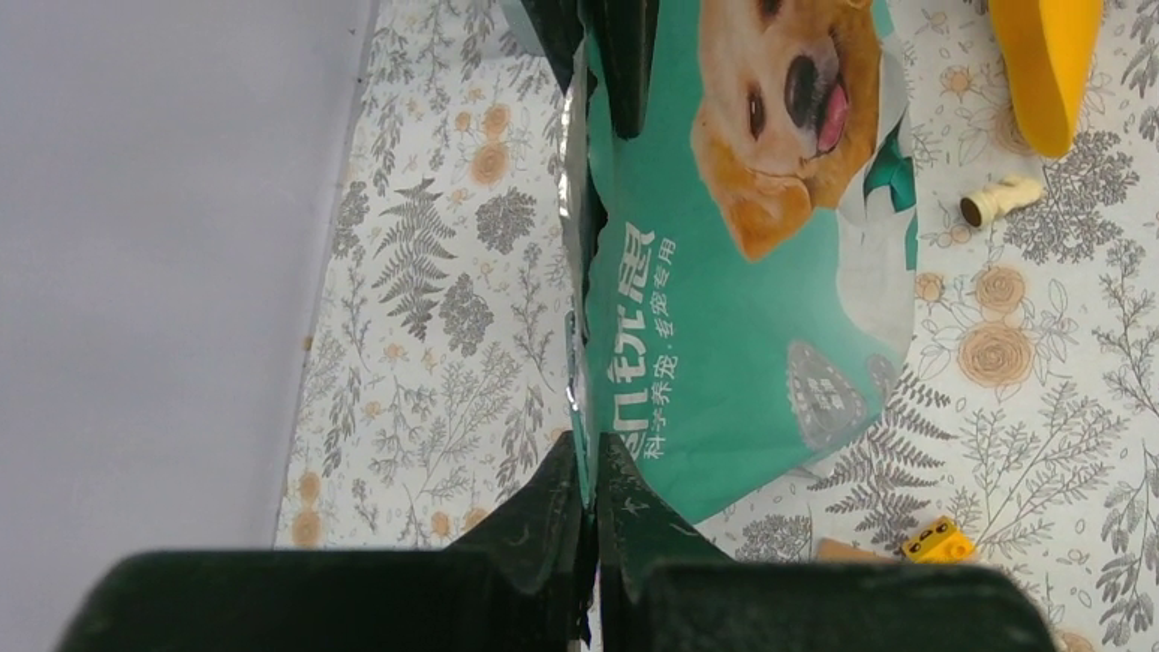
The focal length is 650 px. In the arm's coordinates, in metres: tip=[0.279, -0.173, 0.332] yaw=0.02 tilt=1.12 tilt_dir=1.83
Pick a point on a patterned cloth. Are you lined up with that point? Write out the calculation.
Patterned cloth: pixel (1053, 430)
Going straight down, the gripper lands at: (808, 477)
Error right in the image ~ 0.141 m
Error up in the image ~ 0.025 m
Image right, in the arm's axes = (cos(yaw), sin(yaw)) = (cos(0.02), sin(0.02)) = (1.000, 0.020)
Image up, in the arm's axes = (-sin(yaw), cos(yaw)) = (-0.020, 1.000)
Move = error right * image right + error up * image up = 0.141 * (1.000, 0.020) + 0.025 * (-0.020, 1.000) = (0.140, 0.028) m
Goal = tip + move = (0.279, -0.173) + (0.140, 0.028) = (0.419, -0.145) m
Length of the move = sqrt(0.140**2 + 0.028**2) = 0.143 m
Lined up (within 0.02 m)? 0.143 >= 0.02, so no
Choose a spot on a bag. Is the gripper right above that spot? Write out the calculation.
Bag: pixel (749, 303)
Going straight down, the gripper lands at: (808, 477)
Error right in the image ~ 0.024 m (measured parallel to the ground, though from here the point appears left of the landing spot)
Error up in the image ~ 0.049 m
Image right, in the arm's axes = (cos(yaw), sin(yaw)) = (cos(0.02), sin(0.02)) = (1.000, 0.020)
Image up, in the arm's axes = (-sin(yaw), cos(yaw)) = (-0.020, 1.000)
Move = error right * image right + error up * image up = 0.024 * (1.000, 0.020) + 0.049 * (-0.020, 1.000) = (0.023, 0.049) m
Goal = tip + move = (0.279, -0.173) + (0.023, 0.049) = (0.302, -0.124) m
Length of the move = sqrt(0.023**2 + 0.049**2) = 0.054 m
Lined up (within 0.02 m)? 0.054 >= 0.02, so no
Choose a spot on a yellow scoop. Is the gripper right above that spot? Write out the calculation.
Yellow scoop: pixel (1044, 29)
Going straight down, the gripper lands at: (808, 477)
Error right in the image ~ 0.152 m
Error up in the image ~ 0.238 m
Image right, in the arm's axes = (cos(yaw), sin(yaw)) = (cos(0.02), sin(0.02)) = (1.000, 0.020)
Image up, in the arm's axes = (-sin(yaw), cos(yaw)) = (-0.020, 1.000)
Move = error right * image right + error up * image up = 0.152 * (1.000, 0.020) + 0.238 * (-0.020, 1.000) = (0.147, 0.241) m
Goal = tip + move = (0.279, -0.173) + (0.147, 0.241) = (0.426, 0.068) m
Length of the move = sqrt(0.147**2 + 0.241**2) = 0.282 m
Lined up (within 0.02 m)? 0.282 >= 0.02, so no
